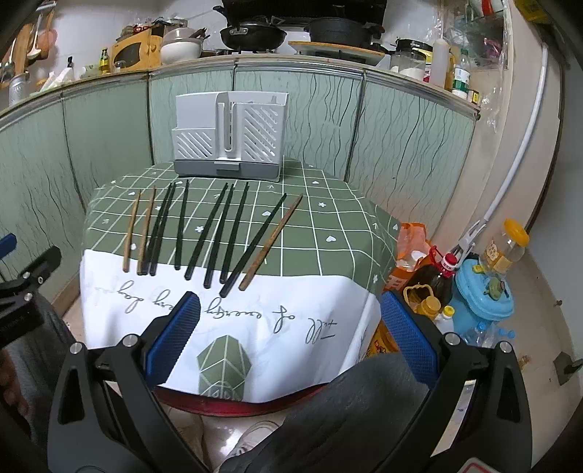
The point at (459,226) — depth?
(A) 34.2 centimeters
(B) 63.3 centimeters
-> (B)
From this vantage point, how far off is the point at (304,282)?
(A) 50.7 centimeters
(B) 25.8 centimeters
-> (B)
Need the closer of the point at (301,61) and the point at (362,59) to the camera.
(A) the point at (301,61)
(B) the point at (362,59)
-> (A)
